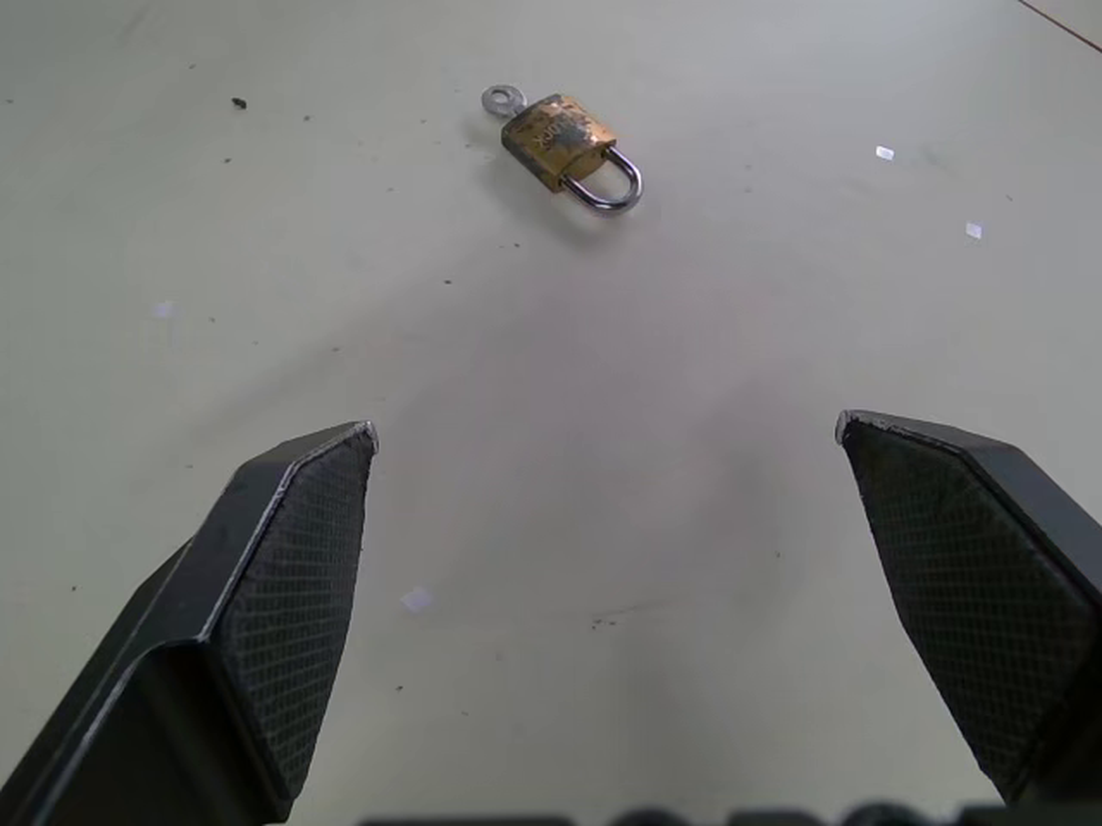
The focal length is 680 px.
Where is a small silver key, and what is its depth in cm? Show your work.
Pixel: (501, 98)
Edge pixels: (482, 102), (526, 102)
Size in the image = 526 − 482 = 44 px
Real size ≈ 1.1 cm
Depth = focal length × real size ÷ size in the image = 680 × 1.1 ÷ 44 = 17.0 cm
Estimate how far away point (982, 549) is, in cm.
7.0
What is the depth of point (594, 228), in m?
0.162
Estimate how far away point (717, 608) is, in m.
0.117
